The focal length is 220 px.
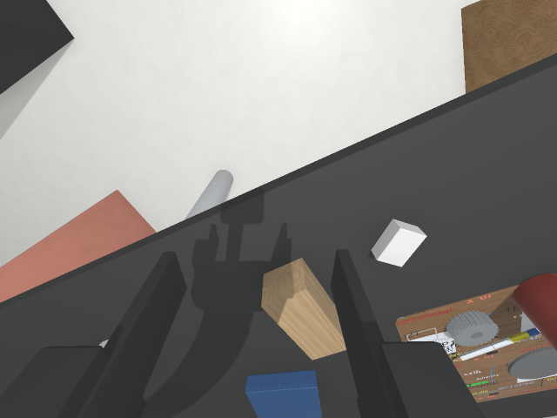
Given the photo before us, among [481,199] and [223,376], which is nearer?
[481,199]

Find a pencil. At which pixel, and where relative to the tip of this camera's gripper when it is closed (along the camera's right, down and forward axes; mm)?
(497, 345), offset (360, 190, 255)

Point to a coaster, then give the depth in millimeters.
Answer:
(534, 364), 390 millimeters

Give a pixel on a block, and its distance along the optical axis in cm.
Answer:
(398, 243), 23.9 cm

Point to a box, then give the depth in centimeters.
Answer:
[285,394], 39.8 centimeters

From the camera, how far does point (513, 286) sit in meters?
0.300

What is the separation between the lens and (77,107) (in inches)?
36.16

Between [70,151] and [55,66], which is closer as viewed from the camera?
[55,66]

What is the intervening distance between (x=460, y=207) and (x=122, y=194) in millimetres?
1313

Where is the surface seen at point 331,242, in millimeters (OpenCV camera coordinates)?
(62, 40, 264)

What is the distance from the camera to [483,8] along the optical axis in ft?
2.274

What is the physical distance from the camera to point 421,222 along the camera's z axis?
0.819 ft

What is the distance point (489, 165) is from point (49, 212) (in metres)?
1.693

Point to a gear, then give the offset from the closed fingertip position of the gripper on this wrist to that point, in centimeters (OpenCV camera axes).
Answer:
(472, 328), offset (28.1, 14.0, 21.1)

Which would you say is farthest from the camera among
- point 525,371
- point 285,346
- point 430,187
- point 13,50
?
point 13,50

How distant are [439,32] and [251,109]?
2.413 ft

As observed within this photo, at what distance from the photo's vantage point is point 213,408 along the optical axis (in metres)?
0.491

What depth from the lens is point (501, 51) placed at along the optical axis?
2.272 feet

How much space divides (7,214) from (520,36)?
2.232 metres

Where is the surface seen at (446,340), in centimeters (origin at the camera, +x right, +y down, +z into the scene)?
(27.0, 21.1, 36.0)

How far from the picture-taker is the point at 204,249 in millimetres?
268

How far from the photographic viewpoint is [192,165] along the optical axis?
1.042 metres
